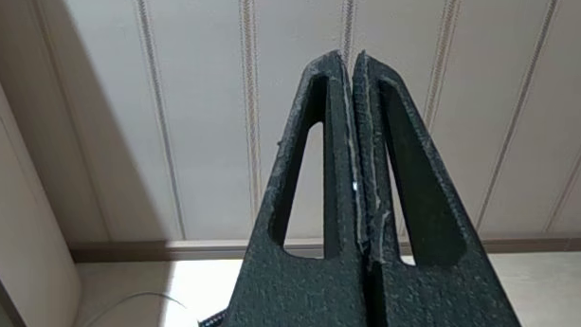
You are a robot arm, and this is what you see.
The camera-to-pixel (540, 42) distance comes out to 0.529 m.
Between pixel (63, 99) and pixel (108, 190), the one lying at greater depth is pixel (108, 190).
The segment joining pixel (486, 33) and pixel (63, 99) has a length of 0.429 m.
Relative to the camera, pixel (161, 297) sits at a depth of 0.783 m.
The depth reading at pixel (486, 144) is 0.632 m.
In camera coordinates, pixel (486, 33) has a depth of 0.527 m.
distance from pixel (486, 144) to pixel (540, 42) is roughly 0.136 m
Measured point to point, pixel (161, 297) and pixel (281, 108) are 0.313 m apart.
